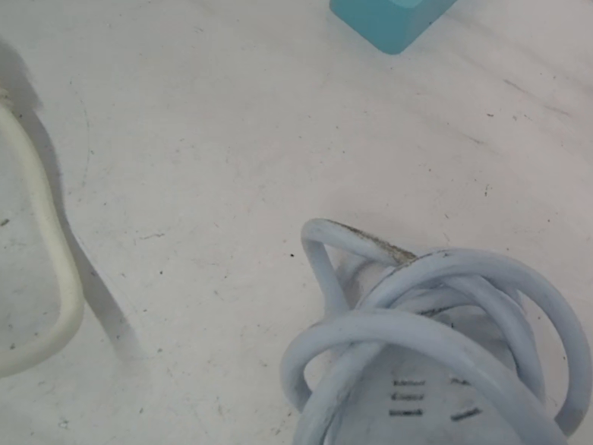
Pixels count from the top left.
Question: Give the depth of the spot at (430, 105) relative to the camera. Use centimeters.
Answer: 26.4

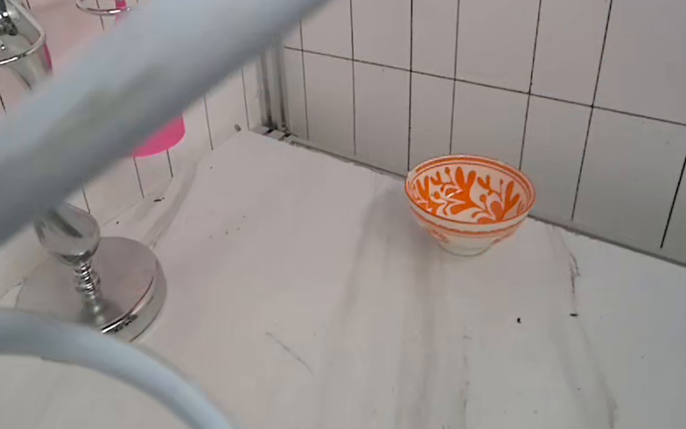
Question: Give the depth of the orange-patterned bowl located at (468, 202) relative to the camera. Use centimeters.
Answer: 63.8

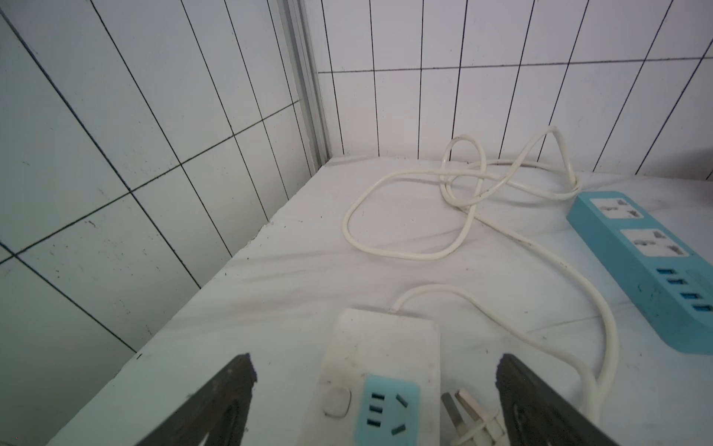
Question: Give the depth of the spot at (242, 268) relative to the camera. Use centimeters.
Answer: 27.1

